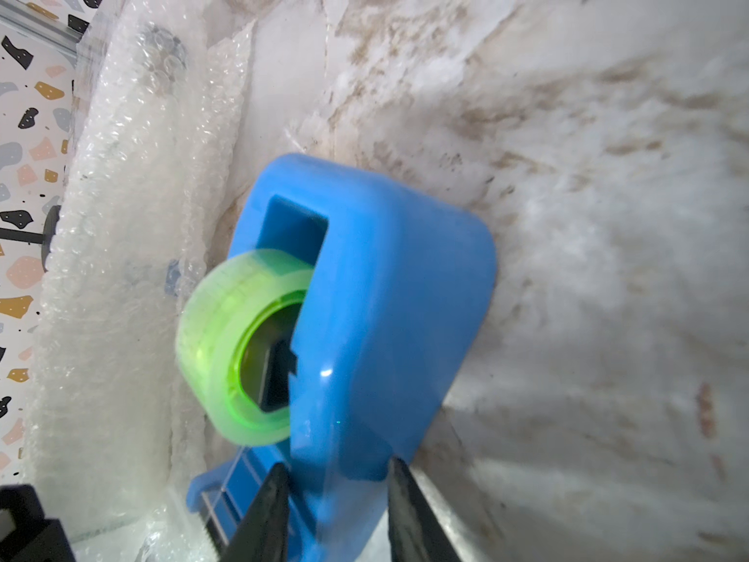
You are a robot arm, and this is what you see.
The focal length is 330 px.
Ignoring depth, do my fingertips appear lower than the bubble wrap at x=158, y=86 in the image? Yes.
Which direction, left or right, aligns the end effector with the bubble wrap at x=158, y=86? Left for the bubble wrap at x=158, y=86.
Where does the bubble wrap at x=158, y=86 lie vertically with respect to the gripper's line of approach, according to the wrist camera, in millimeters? Approximately 101 mm up.
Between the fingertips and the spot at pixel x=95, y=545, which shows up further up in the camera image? The fingertips are further up in the camera image.
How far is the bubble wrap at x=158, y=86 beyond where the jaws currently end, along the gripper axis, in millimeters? 138 mm.
